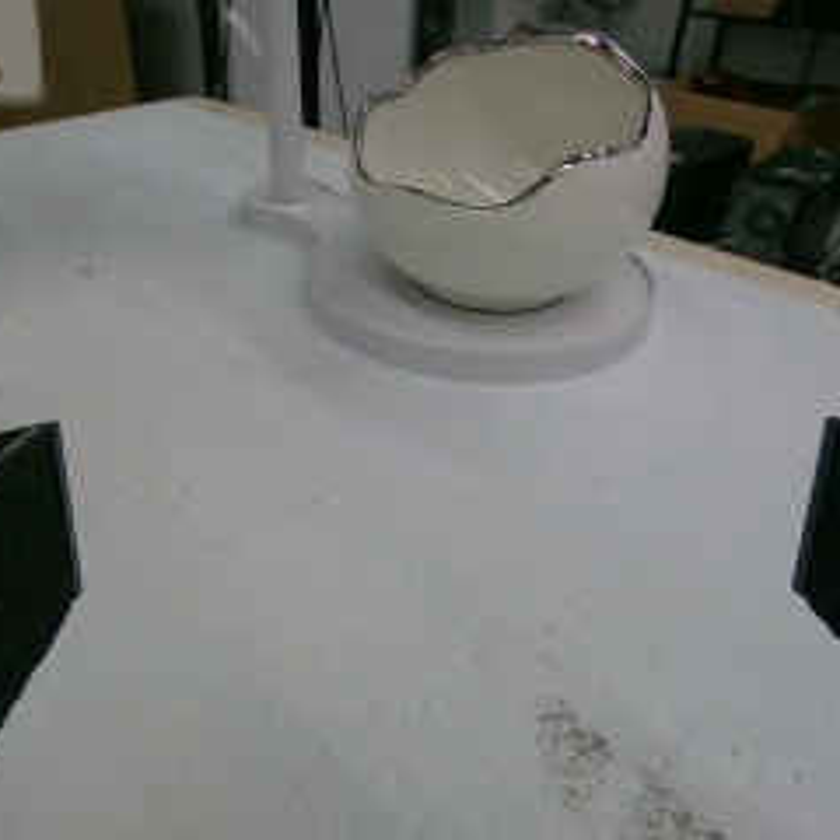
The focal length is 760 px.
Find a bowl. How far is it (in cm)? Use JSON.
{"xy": [509, 148], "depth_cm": 36.7}
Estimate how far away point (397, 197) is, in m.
0.299
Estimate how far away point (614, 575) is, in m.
0.225
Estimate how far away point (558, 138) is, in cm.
35.1
